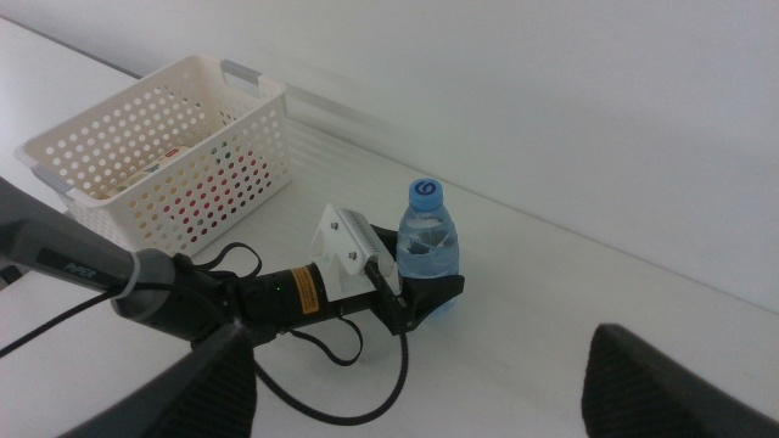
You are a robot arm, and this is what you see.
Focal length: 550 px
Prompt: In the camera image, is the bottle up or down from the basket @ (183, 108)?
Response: down

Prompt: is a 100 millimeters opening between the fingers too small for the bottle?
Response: no

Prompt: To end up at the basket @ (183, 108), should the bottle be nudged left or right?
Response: left

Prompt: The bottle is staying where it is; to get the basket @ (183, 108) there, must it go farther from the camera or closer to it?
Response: closer

